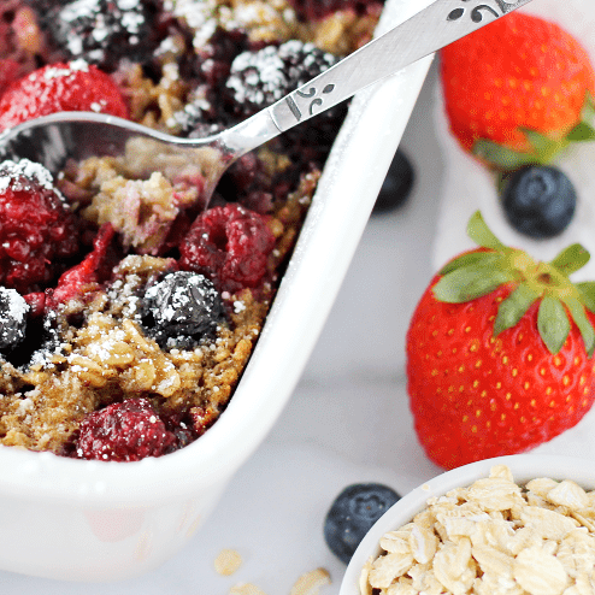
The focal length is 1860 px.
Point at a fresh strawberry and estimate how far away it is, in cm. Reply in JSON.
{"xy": [506, 351], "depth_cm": 32.9}
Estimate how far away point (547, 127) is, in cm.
37.0
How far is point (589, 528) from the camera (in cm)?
31.6
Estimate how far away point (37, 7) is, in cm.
35.7
